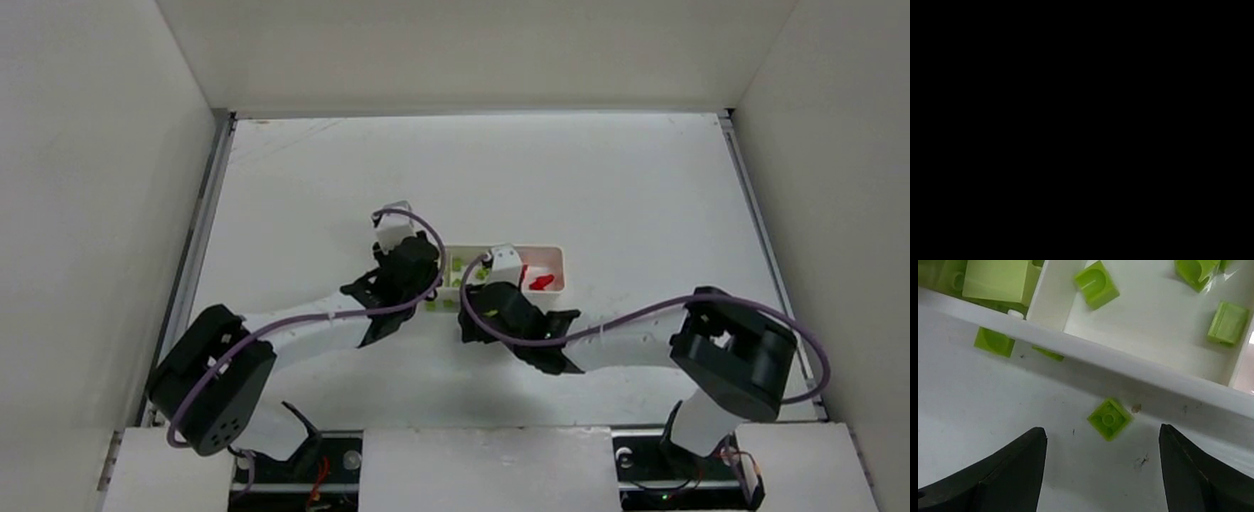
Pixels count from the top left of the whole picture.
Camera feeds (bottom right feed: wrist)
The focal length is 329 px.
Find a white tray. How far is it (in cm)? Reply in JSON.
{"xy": [1178, 382], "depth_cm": 10.3}
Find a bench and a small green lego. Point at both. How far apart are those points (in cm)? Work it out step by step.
Bench: at (947, 422), depth ≈ 19.4 cm
Small green lego: at (1110, 417), depth ≈ 16.1 cm
Gap across the image ≈ 9.8 cm
Depth gap = 19.4 - 16.1 = 3.3 cm
Total distance = sqrt(gap across the image^2 + depth gap^2) = sqrt(9.8^2 + 3.3^2) = 10.3 cm
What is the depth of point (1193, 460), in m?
0.098
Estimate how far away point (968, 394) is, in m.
0.191
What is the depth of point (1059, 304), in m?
0.158
